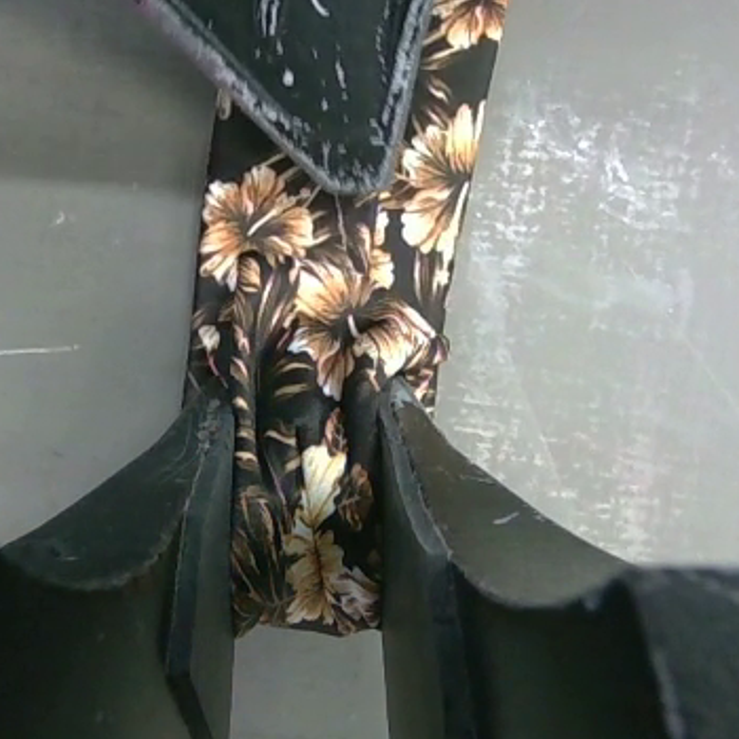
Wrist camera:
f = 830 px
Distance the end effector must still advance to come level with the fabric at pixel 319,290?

13mm.

